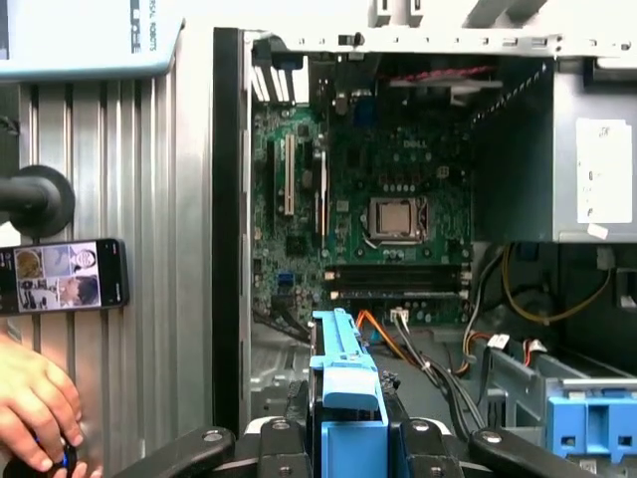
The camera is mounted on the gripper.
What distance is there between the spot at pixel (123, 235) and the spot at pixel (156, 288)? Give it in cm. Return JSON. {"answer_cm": 7.2}
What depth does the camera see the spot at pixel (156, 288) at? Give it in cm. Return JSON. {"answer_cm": 45.3}
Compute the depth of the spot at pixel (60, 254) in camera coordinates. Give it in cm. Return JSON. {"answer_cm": 44.0}
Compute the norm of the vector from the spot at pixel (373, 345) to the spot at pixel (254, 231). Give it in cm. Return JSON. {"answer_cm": 17.6}
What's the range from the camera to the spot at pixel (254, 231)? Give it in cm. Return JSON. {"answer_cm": 43.6}
